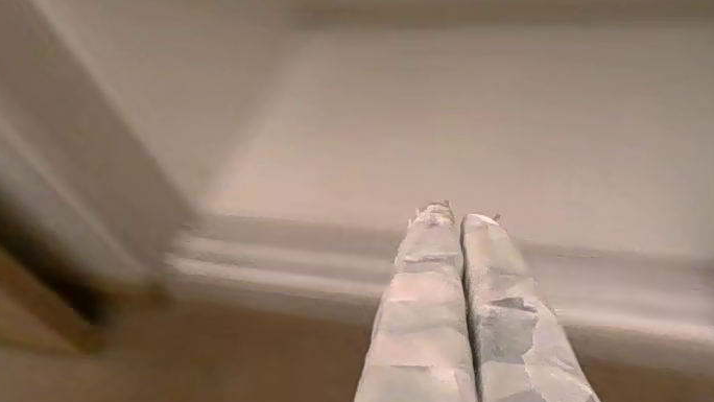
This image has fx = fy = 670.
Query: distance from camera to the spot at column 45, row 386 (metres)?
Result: 1.046 m
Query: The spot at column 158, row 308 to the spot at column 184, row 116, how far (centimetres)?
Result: 31.3 cm
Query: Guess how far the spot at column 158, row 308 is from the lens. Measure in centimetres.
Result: 107.3 cm
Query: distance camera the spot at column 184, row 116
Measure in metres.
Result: 0.980 m
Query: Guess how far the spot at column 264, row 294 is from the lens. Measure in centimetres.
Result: 98.5 cm
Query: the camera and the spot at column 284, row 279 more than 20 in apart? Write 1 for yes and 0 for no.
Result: 1
